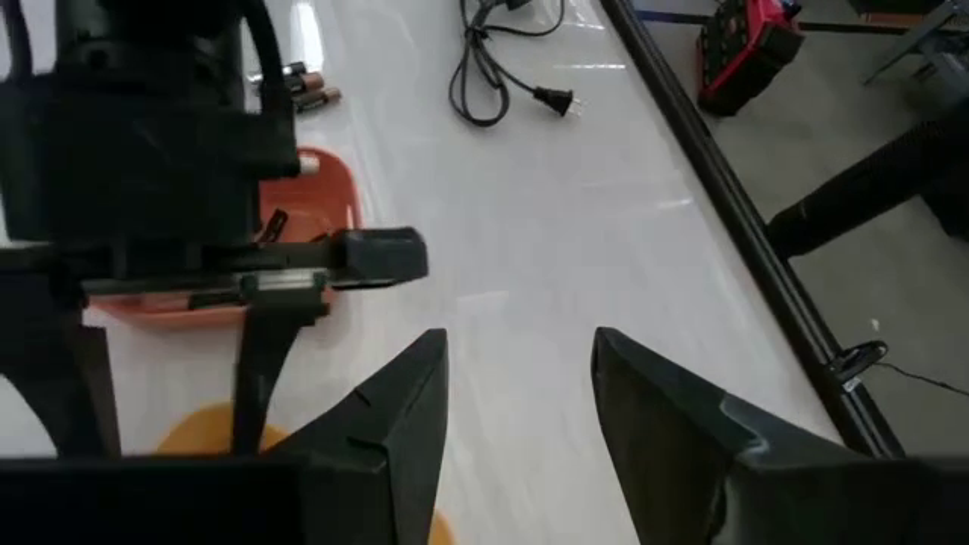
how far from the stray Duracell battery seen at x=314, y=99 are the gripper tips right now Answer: ~14.5 inches
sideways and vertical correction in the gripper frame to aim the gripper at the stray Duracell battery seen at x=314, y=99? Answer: 5.9 inches left, then 1.8 inches up
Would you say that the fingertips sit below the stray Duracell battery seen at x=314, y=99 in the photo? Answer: yes
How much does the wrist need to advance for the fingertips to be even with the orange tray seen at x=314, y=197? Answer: ~9.8 inches
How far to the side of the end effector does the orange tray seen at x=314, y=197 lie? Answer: 5.1 inches left
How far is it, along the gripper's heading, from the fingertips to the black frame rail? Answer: ~9.5 inches
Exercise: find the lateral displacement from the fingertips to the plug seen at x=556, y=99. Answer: 2.3 inches right
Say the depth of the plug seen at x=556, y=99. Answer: ~18.7 inches
